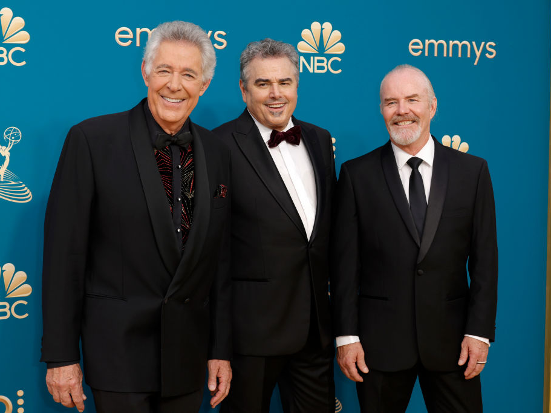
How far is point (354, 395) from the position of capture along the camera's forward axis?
2.88 metres

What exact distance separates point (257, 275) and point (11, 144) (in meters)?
1.16

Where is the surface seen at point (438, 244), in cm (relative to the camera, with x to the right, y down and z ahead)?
(58, 14, 203)

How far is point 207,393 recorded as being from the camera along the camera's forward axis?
8.65ft

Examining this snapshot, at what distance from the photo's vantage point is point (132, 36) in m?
2.43

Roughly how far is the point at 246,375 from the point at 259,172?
29.6 inches

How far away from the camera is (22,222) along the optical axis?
232 cm

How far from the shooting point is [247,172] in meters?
2.07

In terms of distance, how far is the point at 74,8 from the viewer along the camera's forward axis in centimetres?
233

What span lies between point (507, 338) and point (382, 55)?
5.40 ft

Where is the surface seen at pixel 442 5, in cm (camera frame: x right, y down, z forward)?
(85, -102, 286)

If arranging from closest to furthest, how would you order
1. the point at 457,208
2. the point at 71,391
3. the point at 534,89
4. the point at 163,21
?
the point at 71,391, the point at 457,208, the point at 163,21, the point at 534,89

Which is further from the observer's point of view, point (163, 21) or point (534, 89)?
point (534, 89)

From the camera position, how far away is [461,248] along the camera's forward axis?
6.79 feet

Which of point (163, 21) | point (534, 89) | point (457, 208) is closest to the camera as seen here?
point (457, 208)

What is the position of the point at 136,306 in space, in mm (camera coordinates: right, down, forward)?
(-415, 297, 1666)

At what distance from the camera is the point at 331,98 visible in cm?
274

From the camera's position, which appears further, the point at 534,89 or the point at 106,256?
the point at 534,89

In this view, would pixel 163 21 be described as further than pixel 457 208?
Yes

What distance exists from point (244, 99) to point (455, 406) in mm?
1423

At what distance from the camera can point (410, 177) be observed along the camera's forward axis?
2104 millimetres

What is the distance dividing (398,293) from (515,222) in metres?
1.30

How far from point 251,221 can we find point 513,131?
170 centimetres
